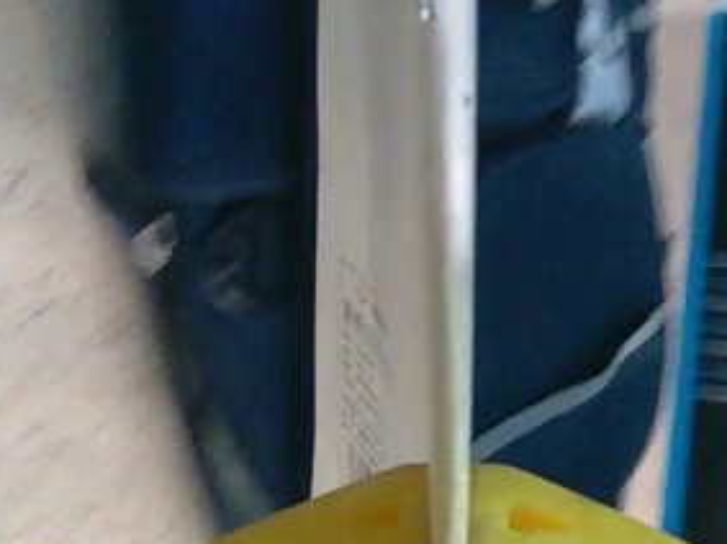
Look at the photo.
pixel (268,34) z distance from camera (inches) = 11
estimated 3D distance, the navy backpack at (556,55) to pixel (712,529) (inches) = 22
pixel (712,529) depth beyond pixel (26,80) (inches) = 20
the navy backpack at (556,55) camera distance (inches) = 15
estimated depth of pixel (42,80) (inches) = 11
how much farther pixel (689,14) is than pixel (255,180) (inches) = 19
